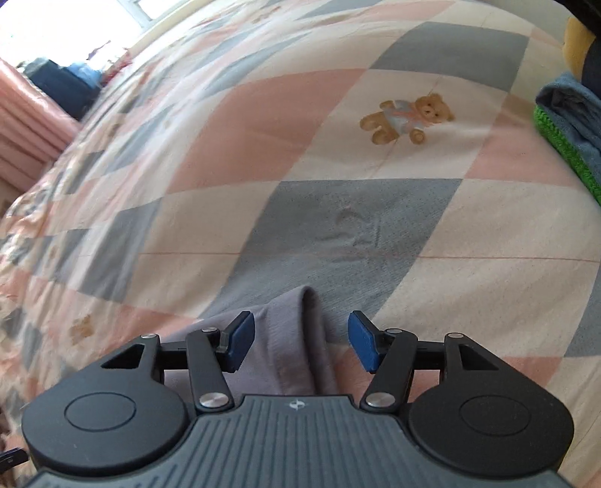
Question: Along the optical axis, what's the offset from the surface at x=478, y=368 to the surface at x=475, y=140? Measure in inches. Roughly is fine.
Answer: 4 in

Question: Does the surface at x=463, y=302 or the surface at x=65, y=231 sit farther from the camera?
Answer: The surface at x=65, y=231

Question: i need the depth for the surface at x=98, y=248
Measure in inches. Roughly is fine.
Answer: 13 in

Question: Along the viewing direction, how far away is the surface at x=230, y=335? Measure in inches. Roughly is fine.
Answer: 4 in

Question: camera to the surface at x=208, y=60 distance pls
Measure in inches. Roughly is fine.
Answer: 19 in

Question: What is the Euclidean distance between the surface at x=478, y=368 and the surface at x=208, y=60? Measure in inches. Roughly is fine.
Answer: 26 in

